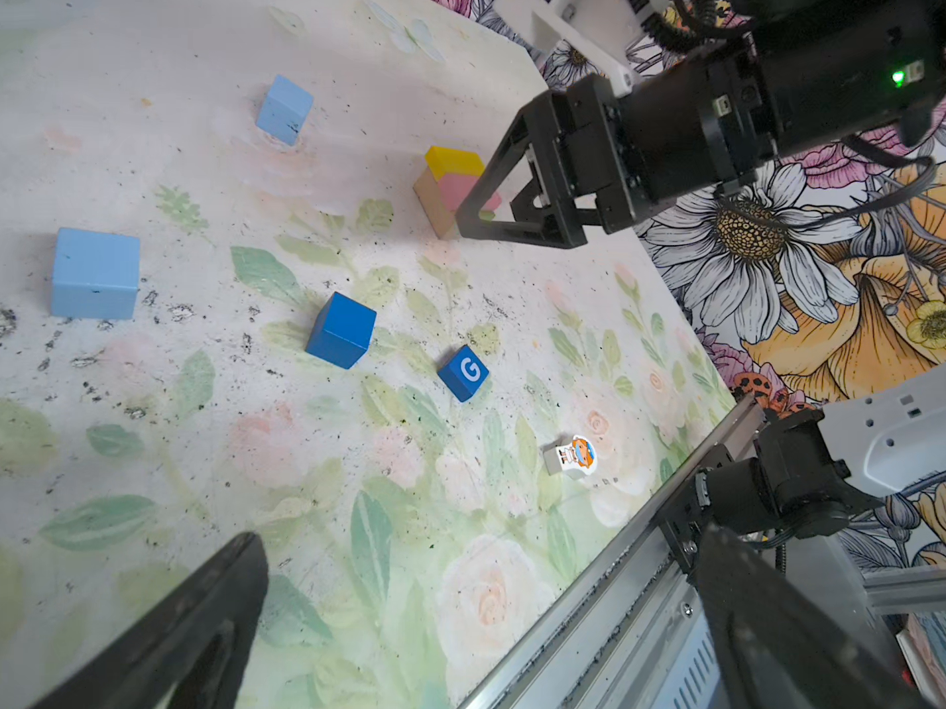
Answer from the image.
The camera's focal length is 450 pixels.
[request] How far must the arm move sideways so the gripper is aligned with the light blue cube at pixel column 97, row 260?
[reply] 180 millimetres to the left.
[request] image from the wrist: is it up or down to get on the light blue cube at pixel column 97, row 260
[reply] Up.
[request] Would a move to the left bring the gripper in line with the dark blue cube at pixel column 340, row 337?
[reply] Yes.
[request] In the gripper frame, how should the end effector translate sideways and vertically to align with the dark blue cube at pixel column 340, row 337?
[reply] 86 millimetres to the left, 51 millimetres down.
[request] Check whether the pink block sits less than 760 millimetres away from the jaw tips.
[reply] Yes.
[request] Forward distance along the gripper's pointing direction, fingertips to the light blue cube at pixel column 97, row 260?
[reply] 138 millimetres.
